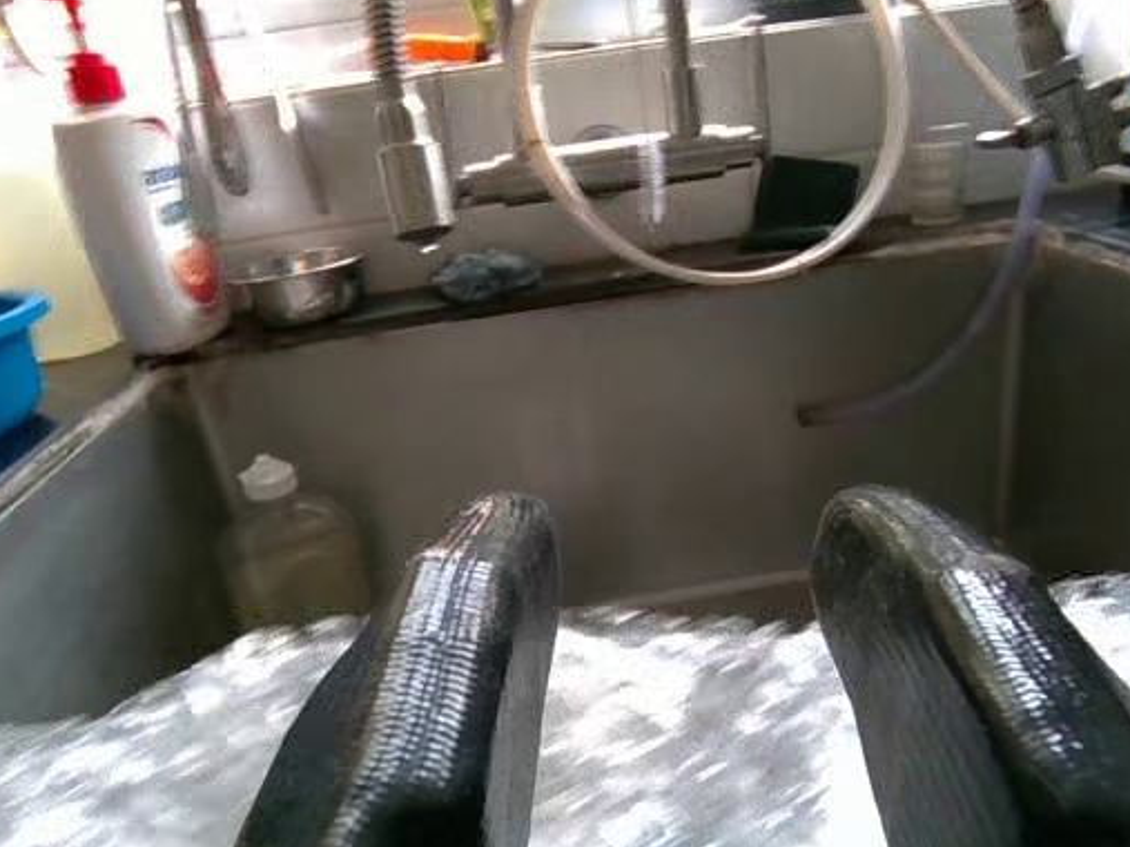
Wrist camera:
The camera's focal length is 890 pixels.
Query: Would a ruler show the small steel bowl as wider than 0.09 meters?
Result: No.
